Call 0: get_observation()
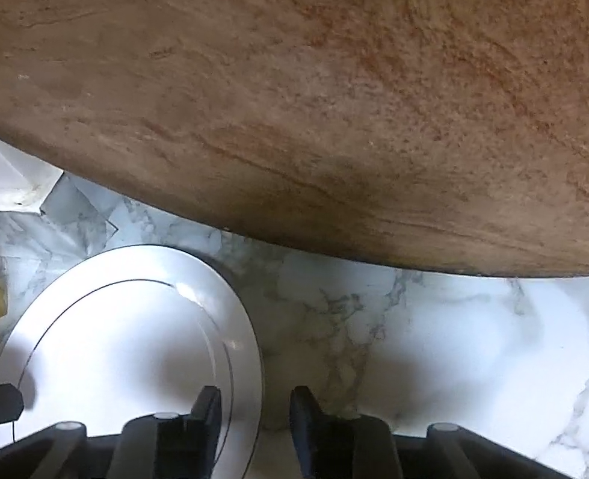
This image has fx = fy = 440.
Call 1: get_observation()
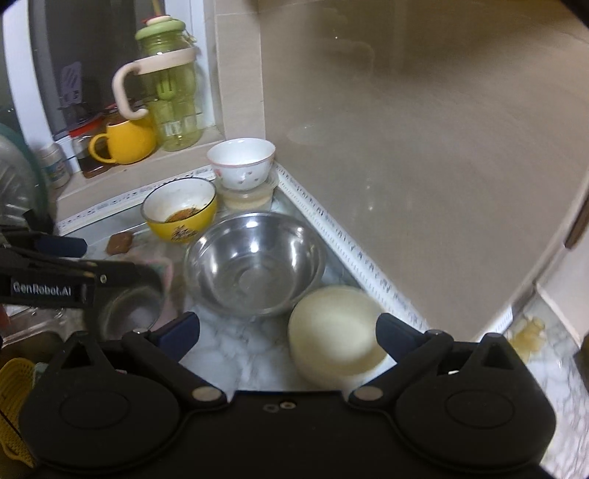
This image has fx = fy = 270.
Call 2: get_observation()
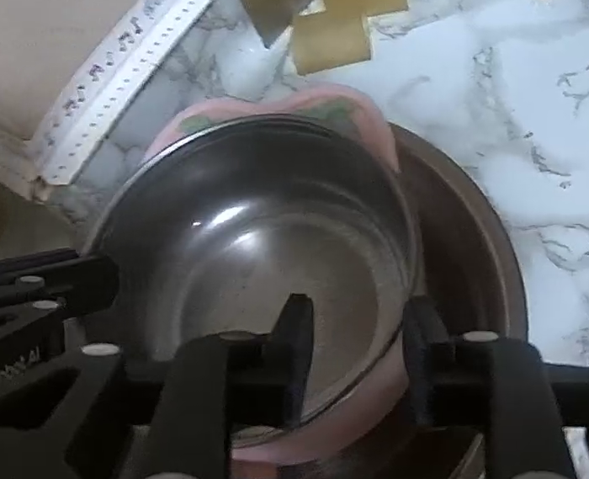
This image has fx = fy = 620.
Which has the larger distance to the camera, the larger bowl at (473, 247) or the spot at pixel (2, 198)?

the spot at pixel (2, 198)

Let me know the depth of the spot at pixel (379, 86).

31.9 cm

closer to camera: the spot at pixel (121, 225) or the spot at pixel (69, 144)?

the spot at pixel (121, 225)

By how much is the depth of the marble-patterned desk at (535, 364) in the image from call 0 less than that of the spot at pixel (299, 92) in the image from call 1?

18.0 cm

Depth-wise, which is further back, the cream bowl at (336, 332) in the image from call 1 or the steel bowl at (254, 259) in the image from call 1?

the steel bowl

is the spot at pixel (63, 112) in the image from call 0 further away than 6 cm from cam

yes

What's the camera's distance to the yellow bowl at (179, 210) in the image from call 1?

47.7 cm

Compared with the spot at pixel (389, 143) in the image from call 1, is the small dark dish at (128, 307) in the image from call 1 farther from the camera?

yes

